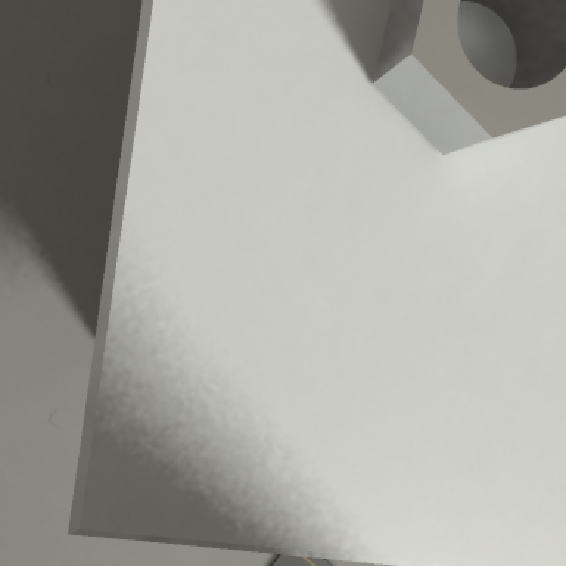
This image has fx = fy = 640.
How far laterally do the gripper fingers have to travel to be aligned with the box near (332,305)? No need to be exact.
1 centimetre to the right
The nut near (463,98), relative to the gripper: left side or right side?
right
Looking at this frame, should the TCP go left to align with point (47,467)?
yep
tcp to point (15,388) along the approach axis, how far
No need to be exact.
2 centimetres
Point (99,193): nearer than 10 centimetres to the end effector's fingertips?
yep
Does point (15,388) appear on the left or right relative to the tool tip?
left
